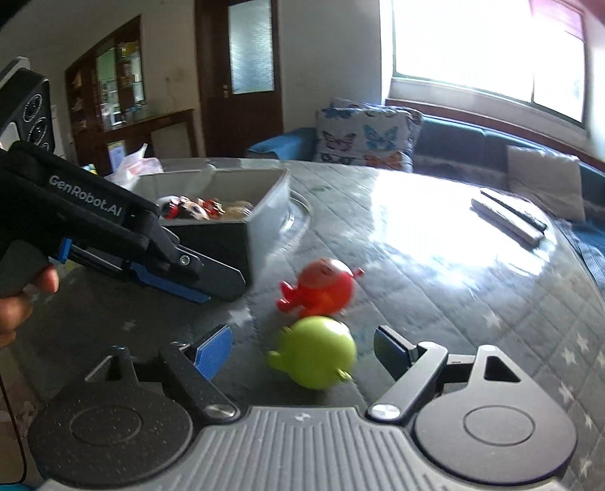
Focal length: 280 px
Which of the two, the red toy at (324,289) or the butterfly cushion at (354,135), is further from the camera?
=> The butterfly cushion, by depth.
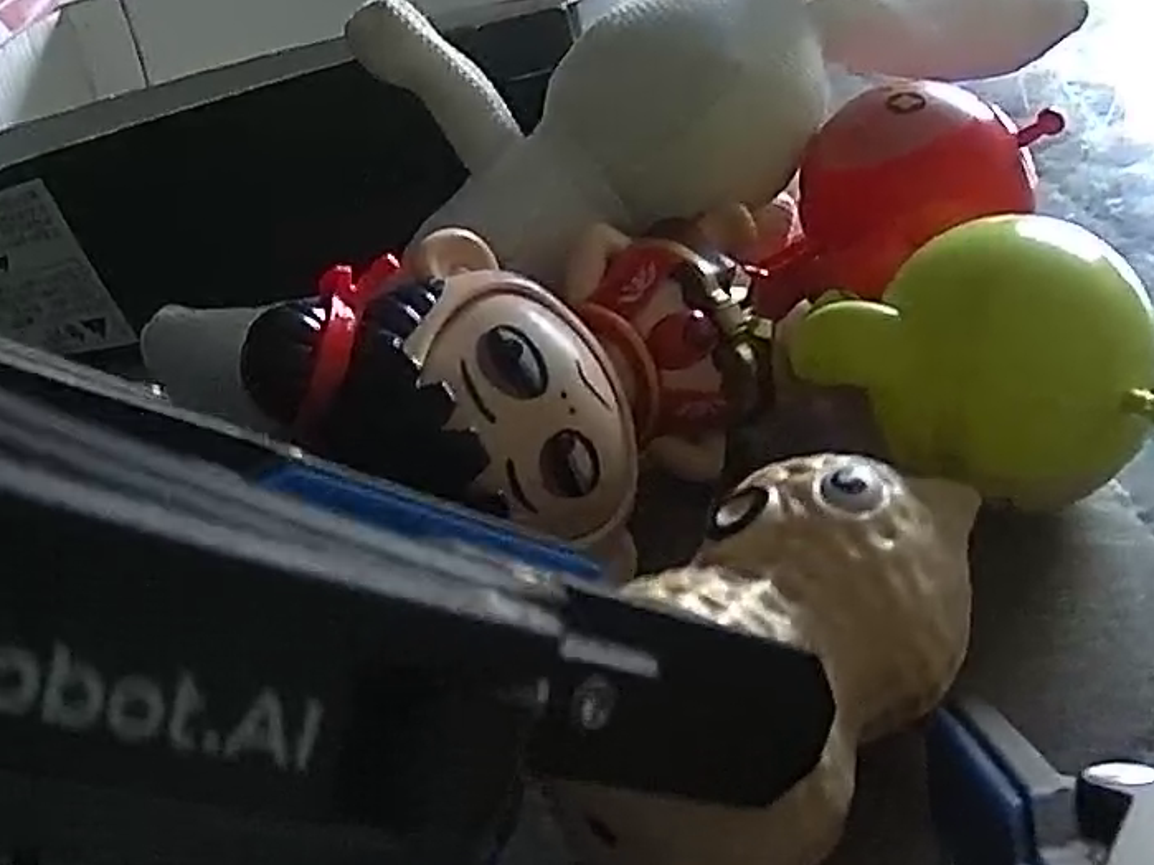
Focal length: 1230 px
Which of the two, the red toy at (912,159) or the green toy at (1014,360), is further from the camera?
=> The red toy, by depth.
